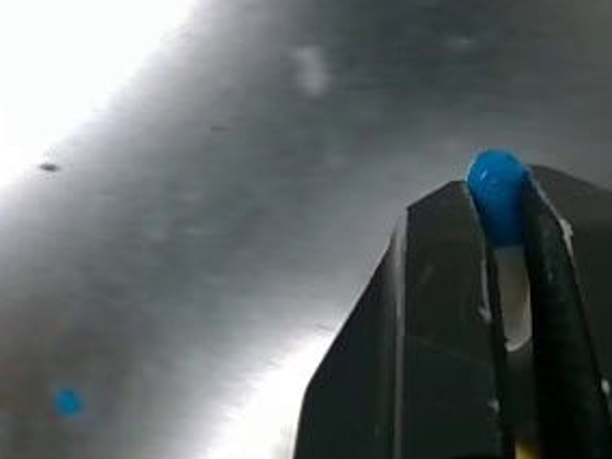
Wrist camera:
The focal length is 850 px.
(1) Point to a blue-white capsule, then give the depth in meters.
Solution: <494, 184>, 0.100 m
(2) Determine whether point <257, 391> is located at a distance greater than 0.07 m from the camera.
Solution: yep
